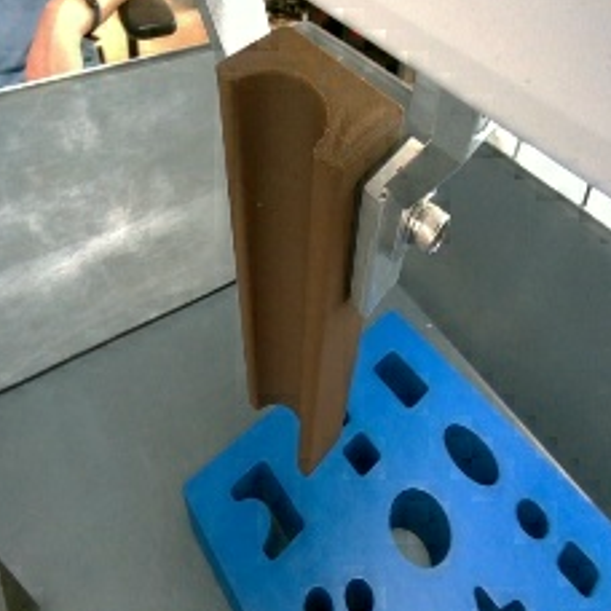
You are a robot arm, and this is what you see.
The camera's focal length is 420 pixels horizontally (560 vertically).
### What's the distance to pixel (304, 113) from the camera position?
0.122m.

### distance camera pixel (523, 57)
0.069m.

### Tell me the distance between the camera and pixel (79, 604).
0.294m.

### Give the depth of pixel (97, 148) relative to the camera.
0.432m.

